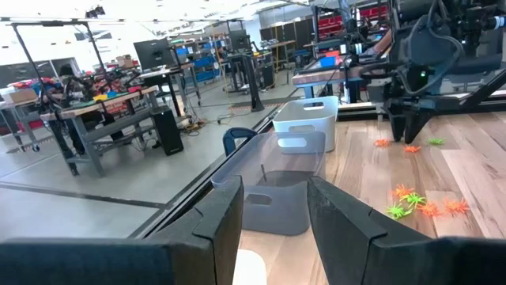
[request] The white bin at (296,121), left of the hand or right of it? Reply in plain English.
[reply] Right.
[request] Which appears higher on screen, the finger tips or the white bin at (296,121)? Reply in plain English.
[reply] The white bin at (296,121) is higher in the photo.
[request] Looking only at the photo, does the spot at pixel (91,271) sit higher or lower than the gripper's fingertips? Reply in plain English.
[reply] The spot at pixel (91,271) is lower in the photo.
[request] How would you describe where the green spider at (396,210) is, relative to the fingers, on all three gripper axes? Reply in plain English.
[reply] 7.3 in to the right, 5.9 in down and 8.0 in forward from the fingertips.
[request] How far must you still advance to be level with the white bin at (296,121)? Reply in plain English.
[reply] Estimated 17.1 in.
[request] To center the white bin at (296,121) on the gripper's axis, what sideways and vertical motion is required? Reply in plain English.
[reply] To center the white bin at (296,121) on the tool axis, the gripper moves 3.0 in to the right and 3.3 in down.
